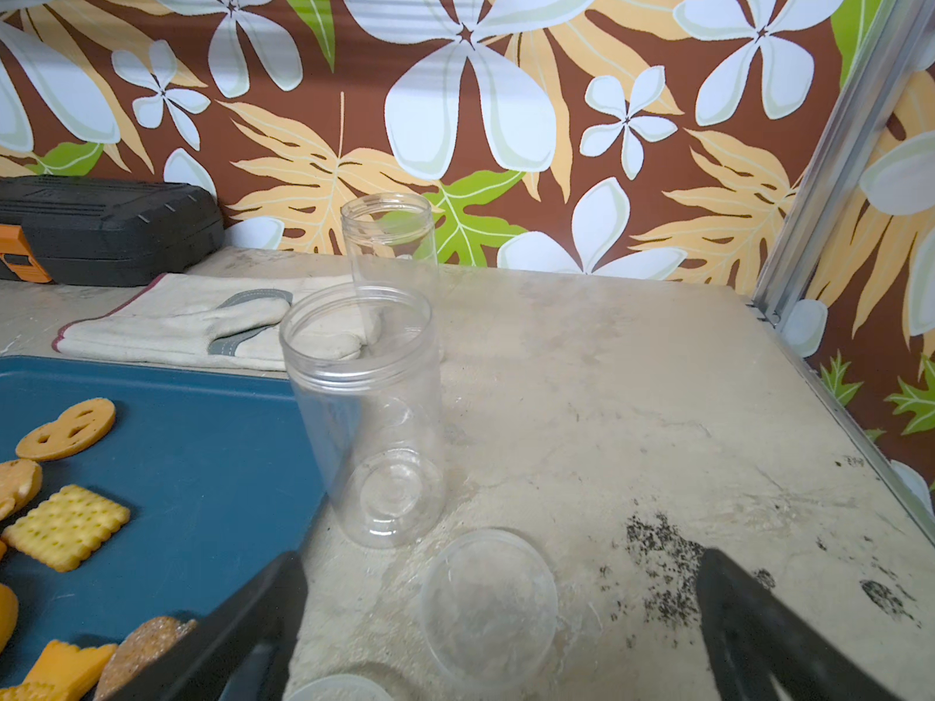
The distance from the camera to the square cracker at 62,531 is 19.9 cm.
The blue tray at 202,458 lies roughly 24.0 cm from the fingertips.
To center on the square cracker at 62,531, the arm must translate left.
